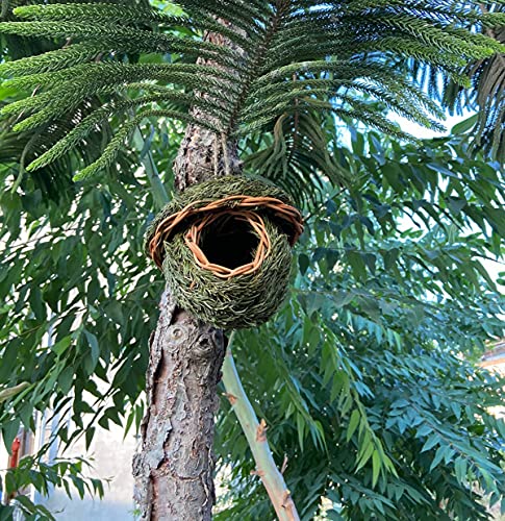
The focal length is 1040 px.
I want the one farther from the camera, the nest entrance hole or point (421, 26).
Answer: nest entrance hole
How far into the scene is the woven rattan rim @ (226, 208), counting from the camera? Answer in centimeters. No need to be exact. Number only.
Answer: 97
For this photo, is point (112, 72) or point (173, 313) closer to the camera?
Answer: point (112, 72)
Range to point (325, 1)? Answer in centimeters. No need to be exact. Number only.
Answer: 82
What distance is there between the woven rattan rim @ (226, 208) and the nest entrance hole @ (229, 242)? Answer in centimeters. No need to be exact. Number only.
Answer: 7
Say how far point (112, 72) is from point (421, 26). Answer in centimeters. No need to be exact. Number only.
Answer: 25
